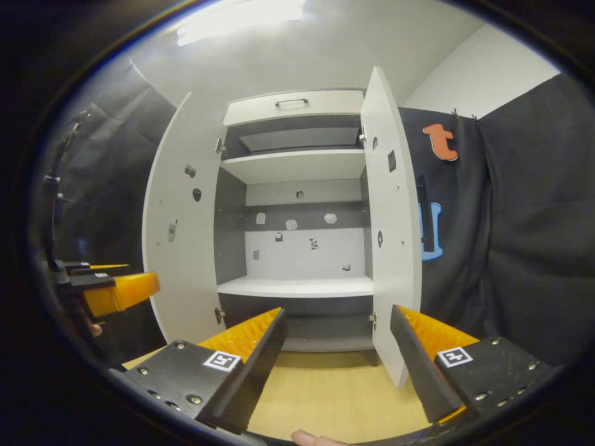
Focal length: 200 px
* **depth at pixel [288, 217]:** 85.9 cm
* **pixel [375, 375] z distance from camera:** 42.0 cm
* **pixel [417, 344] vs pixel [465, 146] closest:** Pixel [417, 344]
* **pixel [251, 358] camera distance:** 8.3 cm
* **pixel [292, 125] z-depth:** 64.1 cm
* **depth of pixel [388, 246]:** 35.9 cm
